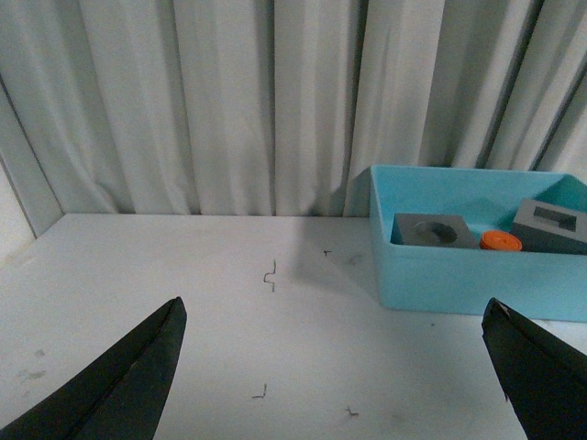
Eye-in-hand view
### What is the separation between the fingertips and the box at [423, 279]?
I estimate 35.3 cm.

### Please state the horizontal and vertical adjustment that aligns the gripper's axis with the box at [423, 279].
Go 14.2 cm right and 19.6 cm down.

